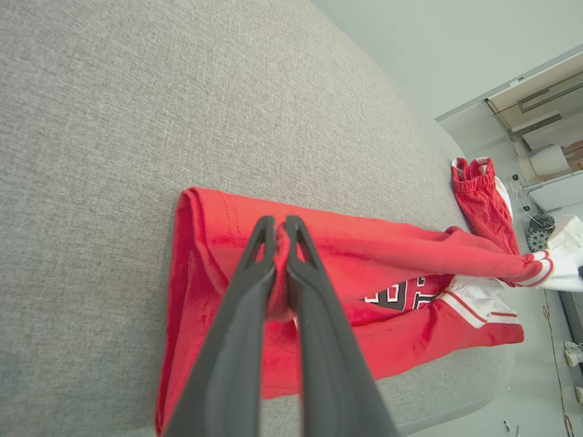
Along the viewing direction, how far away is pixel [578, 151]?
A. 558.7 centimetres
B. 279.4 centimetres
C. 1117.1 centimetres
B
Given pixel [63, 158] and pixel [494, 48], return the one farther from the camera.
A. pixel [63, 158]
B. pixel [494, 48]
B
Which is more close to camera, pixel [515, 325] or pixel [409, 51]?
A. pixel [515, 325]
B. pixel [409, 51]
A
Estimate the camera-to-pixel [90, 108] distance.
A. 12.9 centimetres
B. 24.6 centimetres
A
